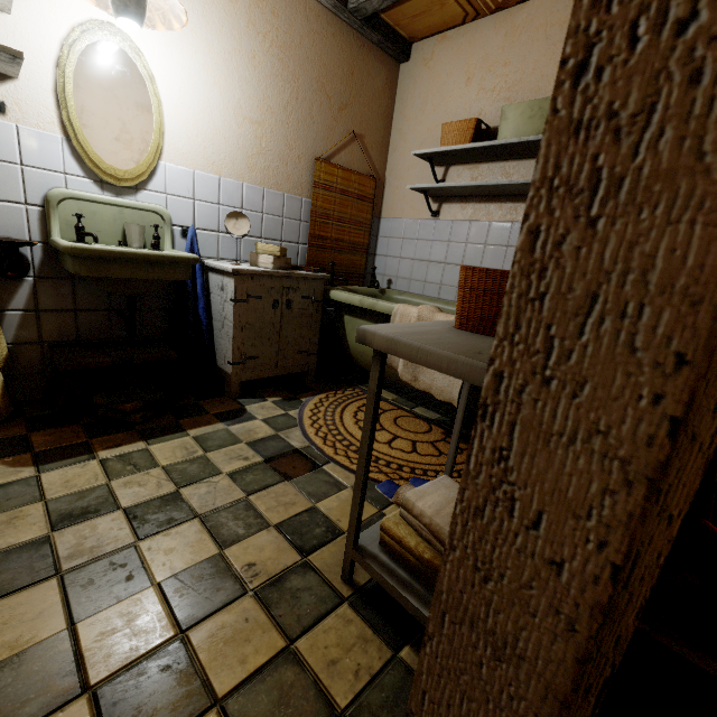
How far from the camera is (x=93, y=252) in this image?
5.53 feet

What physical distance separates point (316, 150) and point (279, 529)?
2.84 meters

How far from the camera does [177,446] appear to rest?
1.86m

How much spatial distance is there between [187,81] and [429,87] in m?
2.02

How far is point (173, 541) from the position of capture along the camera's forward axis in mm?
1283

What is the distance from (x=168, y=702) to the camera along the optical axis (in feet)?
2.77

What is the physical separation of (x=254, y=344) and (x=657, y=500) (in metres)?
2.32

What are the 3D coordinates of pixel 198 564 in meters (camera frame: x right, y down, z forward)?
(-0.54, 0.69, 1.21)

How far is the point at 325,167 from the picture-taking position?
3.02 m

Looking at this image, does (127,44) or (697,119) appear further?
(127,44)

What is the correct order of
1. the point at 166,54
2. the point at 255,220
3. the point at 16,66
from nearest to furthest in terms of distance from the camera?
the point at 16,66
the point at 166,54
the point at 255,220

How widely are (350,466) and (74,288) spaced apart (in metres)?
1.91

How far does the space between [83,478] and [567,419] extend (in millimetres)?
1854

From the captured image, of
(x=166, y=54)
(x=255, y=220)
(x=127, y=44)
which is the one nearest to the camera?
(x=127, y=44)

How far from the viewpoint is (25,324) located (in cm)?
199

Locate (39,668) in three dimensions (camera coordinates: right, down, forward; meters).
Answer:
(-0.78, 0.76, 0.88)

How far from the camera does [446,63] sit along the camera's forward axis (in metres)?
2.99

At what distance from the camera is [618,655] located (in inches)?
23.0

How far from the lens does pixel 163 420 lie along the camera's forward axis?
2090 mm

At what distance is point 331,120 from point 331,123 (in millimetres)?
24

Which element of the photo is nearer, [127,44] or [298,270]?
[127,44]

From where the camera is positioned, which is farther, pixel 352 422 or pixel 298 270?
pixel 298 270

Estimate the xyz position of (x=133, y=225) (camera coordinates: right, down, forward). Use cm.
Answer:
(-132, -78, 210)
